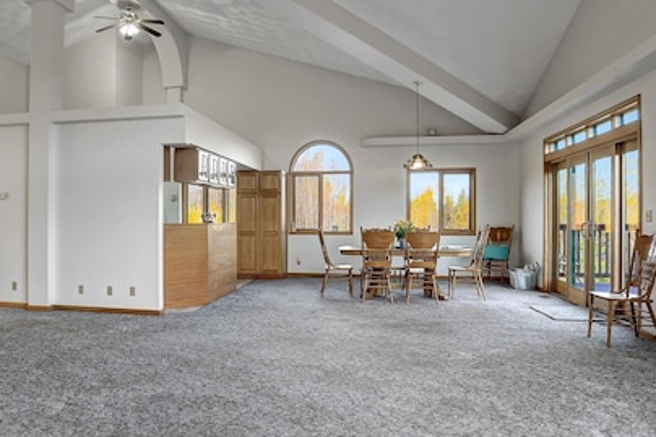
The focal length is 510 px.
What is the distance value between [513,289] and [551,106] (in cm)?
316

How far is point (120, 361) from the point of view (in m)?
4.03

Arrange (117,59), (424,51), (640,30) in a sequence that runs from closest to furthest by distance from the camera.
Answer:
(640,30) → (424,51) → (117,59)

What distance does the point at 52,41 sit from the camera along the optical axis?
6.18 metres

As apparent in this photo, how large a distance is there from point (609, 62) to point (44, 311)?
7.24 metres

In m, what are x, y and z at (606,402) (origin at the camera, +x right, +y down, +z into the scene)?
(1.76, 1.17, 3.50)

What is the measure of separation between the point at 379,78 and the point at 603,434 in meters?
8.01

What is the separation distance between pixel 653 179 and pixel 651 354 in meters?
1.73

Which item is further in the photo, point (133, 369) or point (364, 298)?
point (364, 298)

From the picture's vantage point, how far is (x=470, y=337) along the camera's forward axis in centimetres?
524

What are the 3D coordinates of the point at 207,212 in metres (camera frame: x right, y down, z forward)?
(-1.93, -0.10, 7.85)

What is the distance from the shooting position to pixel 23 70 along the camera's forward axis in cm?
978

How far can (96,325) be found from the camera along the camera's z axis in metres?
5.35

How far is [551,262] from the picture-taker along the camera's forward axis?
28.2ft

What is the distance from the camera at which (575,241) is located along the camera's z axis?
25.1ft

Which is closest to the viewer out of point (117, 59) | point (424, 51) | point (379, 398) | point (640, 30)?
point (379, 398)

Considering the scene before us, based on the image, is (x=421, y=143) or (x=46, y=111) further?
(x=421, y=143)

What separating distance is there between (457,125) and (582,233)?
3571 mm

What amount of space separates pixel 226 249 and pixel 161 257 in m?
1.74

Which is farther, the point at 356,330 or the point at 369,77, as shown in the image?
the point at 369,77

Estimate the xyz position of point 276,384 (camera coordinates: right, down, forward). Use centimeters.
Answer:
(-37, 117, 357)

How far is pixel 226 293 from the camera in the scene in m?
7.82

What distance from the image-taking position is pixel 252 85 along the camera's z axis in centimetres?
1032
